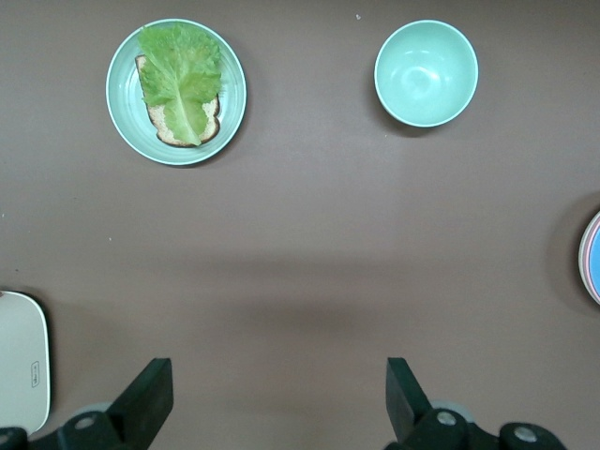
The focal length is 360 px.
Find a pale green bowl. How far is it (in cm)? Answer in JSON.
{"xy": [426, 73], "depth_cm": 51.0}
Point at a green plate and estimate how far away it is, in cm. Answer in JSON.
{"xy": [127, 93], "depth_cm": 51.7}
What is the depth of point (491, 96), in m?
0.520
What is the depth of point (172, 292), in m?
0.564
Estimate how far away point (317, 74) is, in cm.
52.2
